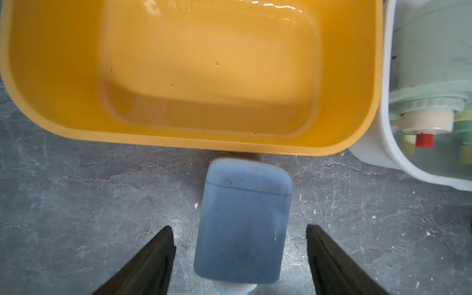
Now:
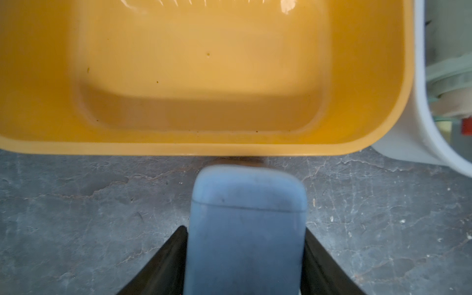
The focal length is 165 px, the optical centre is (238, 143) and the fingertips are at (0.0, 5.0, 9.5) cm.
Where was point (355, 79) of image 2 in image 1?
[339, 95]
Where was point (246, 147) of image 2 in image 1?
[247, 145]
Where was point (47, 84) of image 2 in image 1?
[79, 81]
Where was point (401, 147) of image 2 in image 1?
[372, 154]
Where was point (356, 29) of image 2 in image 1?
[342, 54]
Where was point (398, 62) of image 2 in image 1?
[369, 85]
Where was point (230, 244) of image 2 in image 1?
[233, 215]
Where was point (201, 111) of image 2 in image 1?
[209, 112]
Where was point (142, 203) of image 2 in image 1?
[153, 188]
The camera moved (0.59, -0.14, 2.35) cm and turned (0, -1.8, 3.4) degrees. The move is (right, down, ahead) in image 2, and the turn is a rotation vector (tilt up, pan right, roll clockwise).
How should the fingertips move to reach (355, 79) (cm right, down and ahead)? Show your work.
Match in image 1: (339, 95)
Lens distortion: small
Without the rotation = (339, 95) rotated by (0, 1.8, -3.4) degrees = (343, 88)
Shift in x = 343 - 355 = -12 px
Pixels from centre = 343 - 238 = 105 px
Depth = (focal length * move right - pixels from centre * move ahead) / shift = (165 * 0.59 - 105 * 2.35) / (-12) = (97.35 - 246.75) / (-12) = -149.4 / (-12) = 12.5 cm
Right of the camera ≈ 8.9 cm
Down from the camera ≈ -4.5 cm
Offset = (right, down, depth) - fingertips = (8.9, -4.5, 12.5) - (0.0, 5.0, 9.5) = (8.9, -9.5, 3.0) cm
Between the fingers? no
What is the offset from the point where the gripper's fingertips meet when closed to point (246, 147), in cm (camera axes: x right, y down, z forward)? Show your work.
Match in image 1: (247, 145)
Lens distortion: small
Without the rotation = (247, 145) rotated by (0, 1.8, -3.4) degrees = (252, 144)
Shift in x = 252 - 246 = 6 px, too small to triangulate
Depth ≈ 8.2 cm
Right of the camera = (x - centre x) * depth / focal length = (246 - 238) * 8.2 / 165 = 0.4 cm
Down from the camera = (y - centre y) * depth / focal length = (147 - 143) * 8.2 / 165 = 0.2 cm
Offset = (right, down, depth) - fingertips = (0.4, 0.2, 8.2) - (0.0, 5.0, 9.5) = (0.4, -4.8, -1.3) cm
Between the fingers? no
